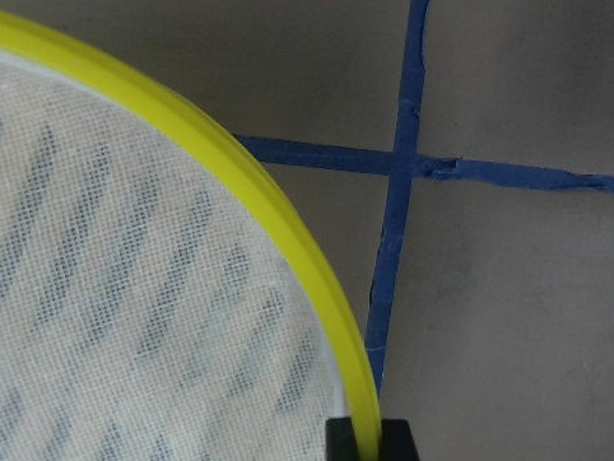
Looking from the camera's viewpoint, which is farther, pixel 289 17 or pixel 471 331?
pixel 471 331

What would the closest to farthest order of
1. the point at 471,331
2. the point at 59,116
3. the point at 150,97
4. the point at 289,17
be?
the point at 150,97, the point at 59,116, the point at 289,17, the point at 471,331

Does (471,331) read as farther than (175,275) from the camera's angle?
Yes

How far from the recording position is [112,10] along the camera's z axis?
8.99 inches

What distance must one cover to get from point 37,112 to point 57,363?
0.066 metres

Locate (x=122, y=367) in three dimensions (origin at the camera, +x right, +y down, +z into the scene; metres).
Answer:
(-0.050, 0.037, 0.162)

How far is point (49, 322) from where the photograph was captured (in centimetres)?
15.9

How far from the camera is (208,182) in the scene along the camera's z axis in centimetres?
14.8

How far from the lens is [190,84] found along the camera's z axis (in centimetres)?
23.6

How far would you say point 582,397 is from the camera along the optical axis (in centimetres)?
27.8

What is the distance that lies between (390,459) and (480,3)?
186 millimetres

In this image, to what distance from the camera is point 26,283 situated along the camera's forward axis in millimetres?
156

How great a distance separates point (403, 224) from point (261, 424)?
0.120 meters

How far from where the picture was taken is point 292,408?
0.523 feet

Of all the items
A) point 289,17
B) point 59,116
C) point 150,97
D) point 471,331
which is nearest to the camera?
point 150,97

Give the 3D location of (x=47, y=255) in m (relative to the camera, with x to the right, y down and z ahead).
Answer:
(-0.067, 0.006, 0.155)

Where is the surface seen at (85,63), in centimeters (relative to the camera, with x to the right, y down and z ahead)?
(-4.2, -3.2, 11.4)

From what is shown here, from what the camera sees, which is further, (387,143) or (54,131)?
(387,143)

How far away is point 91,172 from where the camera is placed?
15.0 cm

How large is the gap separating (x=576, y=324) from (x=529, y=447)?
0.065 metres

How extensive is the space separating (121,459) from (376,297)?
0.129 meters

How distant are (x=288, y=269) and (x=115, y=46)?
134 millimetres

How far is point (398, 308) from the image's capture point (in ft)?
0.856
